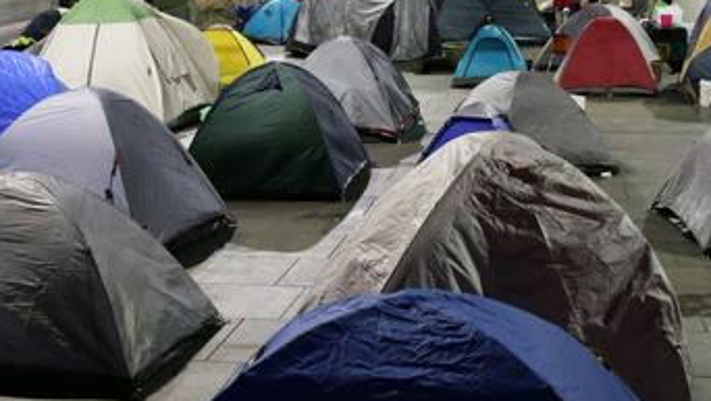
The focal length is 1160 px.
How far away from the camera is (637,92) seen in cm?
2032

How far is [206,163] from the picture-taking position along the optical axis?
1318 cm

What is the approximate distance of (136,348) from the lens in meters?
7.80

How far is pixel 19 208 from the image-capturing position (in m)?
7.91

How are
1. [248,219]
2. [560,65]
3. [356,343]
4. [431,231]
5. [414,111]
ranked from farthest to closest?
[560,65]
[414,111]
[248,219]
[431,231]
[356,343]

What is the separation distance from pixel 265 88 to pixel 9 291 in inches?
225

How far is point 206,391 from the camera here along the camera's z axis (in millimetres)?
7842

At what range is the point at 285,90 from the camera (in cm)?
1288

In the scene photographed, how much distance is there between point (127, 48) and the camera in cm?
1642

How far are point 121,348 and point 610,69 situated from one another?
557 inches

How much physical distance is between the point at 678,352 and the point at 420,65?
60.0ft

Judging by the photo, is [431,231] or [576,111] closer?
[431,231]

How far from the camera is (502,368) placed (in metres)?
4.40

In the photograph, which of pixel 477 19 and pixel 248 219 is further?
pixel 477 19

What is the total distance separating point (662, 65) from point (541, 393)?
18704 mm

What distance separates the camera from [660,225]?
11.6 metres

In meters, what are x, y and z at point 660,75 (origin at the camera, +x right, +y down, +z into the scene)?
(5.57, -2.28, 20.93)

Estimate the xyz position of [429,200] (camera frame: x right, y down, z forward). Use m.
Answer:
(0.44, 0.00, 6.83)

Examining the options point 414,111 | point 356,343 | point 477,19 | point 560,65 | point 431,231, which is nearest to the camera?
point 356,343

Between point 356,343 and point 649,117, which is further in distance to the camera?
point 649,117

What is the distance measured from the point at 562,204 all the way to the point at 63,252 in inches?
128

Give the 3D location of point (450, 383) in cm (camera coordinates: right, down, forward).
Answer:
(36, 69, 437)

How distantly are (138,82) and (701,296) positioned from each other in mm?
9406
